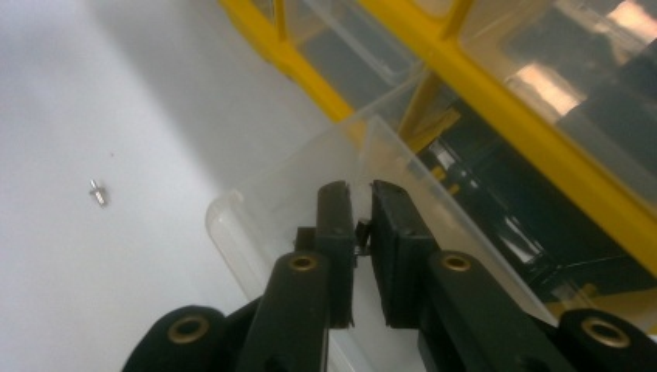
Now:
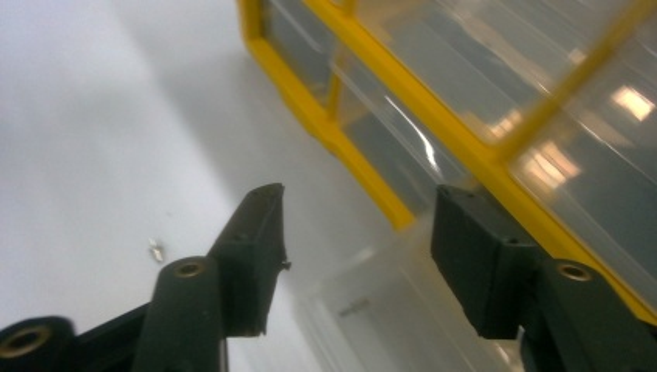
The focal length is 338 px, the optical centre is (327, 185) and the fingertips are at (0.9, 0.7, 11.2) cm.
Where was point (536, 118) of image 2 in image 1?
out of view
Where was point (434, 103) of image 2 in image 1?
out of view
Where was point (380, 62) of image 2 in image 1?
out of view
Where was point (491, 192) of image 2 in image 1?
[444, 77]
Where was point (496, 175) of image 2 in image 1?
[446, 54]
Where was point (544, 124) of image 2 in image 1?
out of view
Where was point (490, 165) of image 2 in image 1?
[439, 42]
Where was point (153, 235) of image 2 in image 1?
[95, 178]
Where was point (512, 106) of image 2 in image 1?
out of view
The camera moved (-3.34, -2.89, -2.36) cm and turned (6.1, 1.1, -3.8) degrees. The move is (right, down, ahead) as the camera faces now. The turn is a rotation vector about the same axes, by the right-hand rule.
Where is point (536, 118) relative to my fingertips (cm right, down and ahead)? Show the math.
Same point in image 1: out of view, so can't triangulate
Depth by eye ≈ 13.6 cm
Right of the camera = (x − centre x) × depth / focal length = (536 − 327) × 13.6 / 338 = 8.4 cm
Down from the camera = (y − centre y) × depth / focal length = (118 − 185) × 13.6 / 338 = -2.7 cm
Offset = (right, down, depth) − fingertips = (8.4, -2.7, 13.6) − (0.9, 0.7, 11.2) = (7.5, -3.4, 2.4) cm
Between the fingers? no
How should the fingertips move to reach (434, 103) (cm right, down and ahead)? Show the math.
Same point in image 1: out of view, so can't triangulate
Depth by eye ≈ 17.7 cm
Right of the camera = (x − centre x) × depth / focal length = (434 − 327) × 17.7 / 338 = 5.6 cm
Down from the camera = (y − centre y) × depth / focal length = (103 − 185) × 17.7 / 338 = -4.3 cm
Offset = (right, down, depth) − fingertips = (5.6, -4.3, 17.7) − (0.9, 0.7, 11.2) = (4.7, -5.0, 6.5) cm
Between the fingers? no
